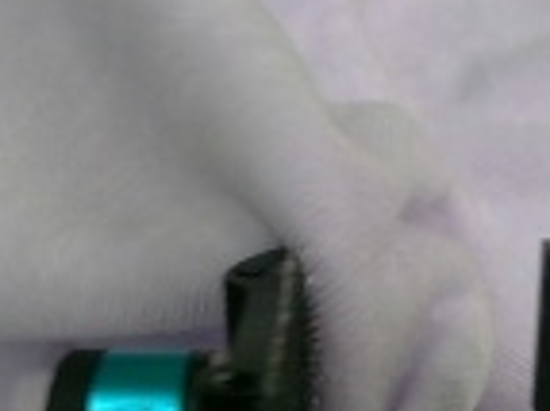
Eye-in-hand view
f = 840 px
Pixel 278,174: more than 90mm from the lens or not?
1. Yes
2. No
1. Yes
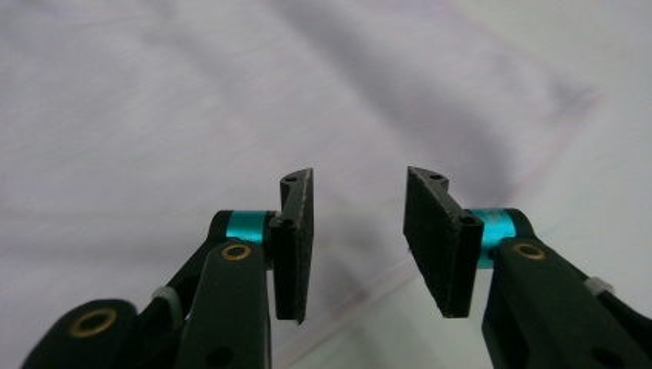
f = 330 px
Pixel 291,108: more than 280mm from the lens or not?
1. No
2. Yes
1. No
